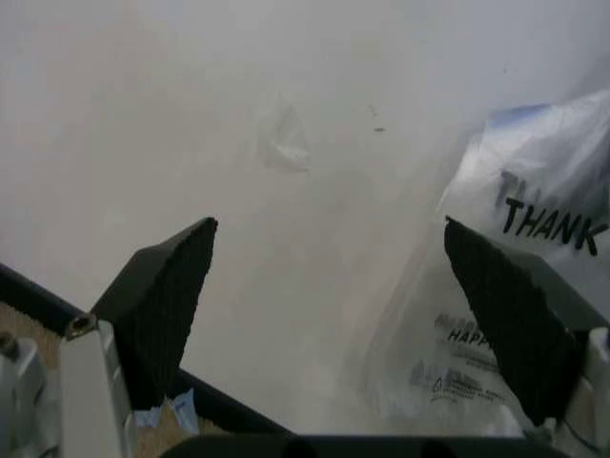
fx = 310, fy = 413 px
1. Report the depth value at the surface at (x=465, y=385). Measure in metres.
0.428
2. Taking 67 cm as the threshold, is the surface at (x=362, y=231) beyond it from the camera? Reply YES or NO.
NO
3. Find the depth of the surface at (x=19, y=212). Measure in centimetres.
46.2
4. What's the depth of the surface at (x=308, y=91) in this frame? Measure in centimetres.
38.0
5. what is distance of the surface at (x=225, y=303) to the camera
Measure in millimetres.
470
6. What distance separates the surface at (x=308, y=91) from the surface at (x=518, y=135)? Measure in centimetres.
24.1
